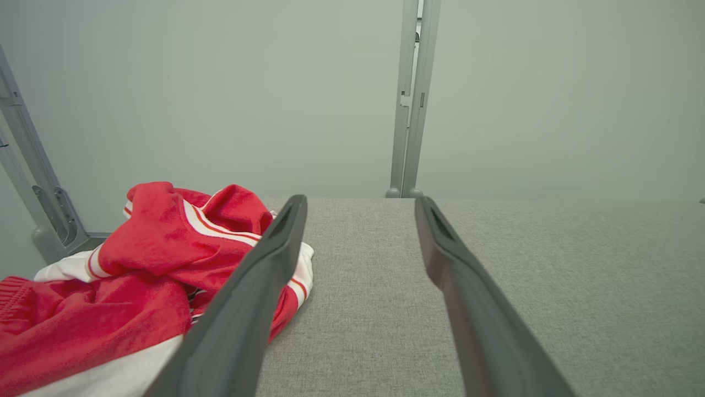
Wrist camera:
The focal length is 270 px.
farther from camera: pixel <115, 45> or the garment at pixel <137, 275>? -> pixel <115, 45>
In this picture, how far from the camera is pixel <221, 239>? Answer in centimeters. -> 21.7 centimeters
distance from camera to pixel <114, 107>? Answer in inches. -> 27.1 inches
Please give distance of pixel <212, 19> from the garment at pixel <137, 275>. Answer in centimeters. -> 63.5 centimeters
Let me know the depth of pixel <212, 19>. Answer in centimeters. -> 60.2 centimeters
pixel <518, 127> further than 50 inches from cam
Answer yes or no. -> no
